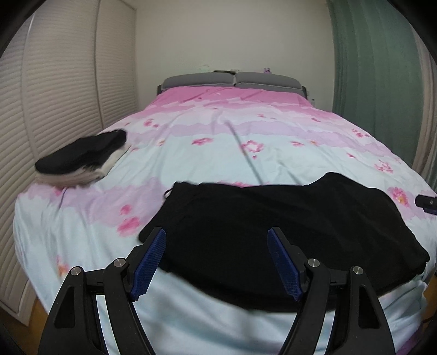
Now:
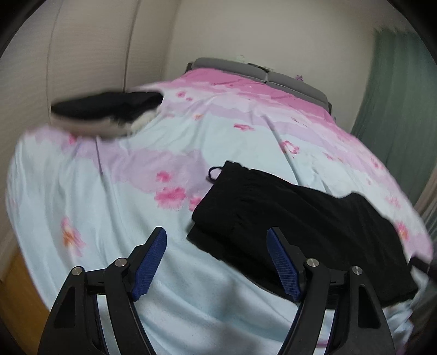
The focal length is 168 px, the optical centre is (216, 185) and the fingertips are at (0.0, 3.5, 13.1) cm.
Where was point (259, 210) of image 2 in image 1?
[200, 223]
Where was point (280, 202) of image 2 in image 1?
[225, 210]
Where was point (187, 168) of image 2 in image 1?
[143, 198]
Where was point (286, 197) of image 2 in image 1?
[236, 203]
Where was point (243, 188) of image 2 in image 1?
[186, 206]
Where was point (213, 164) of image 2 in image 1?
[168, 188]
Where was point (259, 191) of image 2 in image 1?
[202, 205]
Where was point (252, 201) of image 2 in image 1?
[193, 217]
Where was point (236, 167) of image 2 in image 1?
[183, 186]
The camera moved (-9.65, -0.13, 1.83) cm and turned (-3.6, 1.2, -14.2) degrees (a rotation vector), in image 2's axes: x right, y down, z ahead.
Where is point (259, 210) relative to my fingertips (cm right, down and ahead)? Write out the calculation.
Same point in image 1: (200, 223)
Lens distortion: small
Without the rotation = (200, 223) rotated by (3.6, -1.2, 14.2) degrees = (189, 207)
Shift in x = 189 − 259 = -70 px
Pixels from centre = 189 − 216 = -27 px
Depth = (focal length × move right − pixels from centre × move ahead) ÷ shift = (168 × (-9.65) − (-27) × 1.83) ÷ (-70) = (-1621.2 − (-49.41)) ÷ (-70) = -1571.79 ÷ (-70) = 22.5 cm
Right of the camera ≈ 5.9 cm
Down from the camera ≈ 3.4 cm
Offset = (right, down, depth) − fingertips = (5.9, 3.4, 22.5) − (0.0, 3.5, 13.1) = (5.9, -0.1, 9.4) cm
Between the fingers? no
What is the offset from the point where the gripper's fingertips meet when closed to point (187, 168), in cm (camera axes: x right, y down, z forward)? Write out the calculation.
Same point in image 1: (143, 198)
Lens distortion: too large to triangulate
Depth ≈ 29.5 cm
Right of the camera = (x − centre x) × depth ÷ focal length = (187 − 216) × 29.5 ÷ 168 = -5.1 cm
Down from the camera = (y − centre y) × depth ÷ focal length = (168 − 185) × 29.5 ÷ 168 = -3.0 cm
Offset = (right, down, depth) − fingertips = (-5.1, -3.0, 29.5) − (0.0, 3.5, 13.1) = (-5.1, -6.5, 16.4) cm
Between the fingers? no
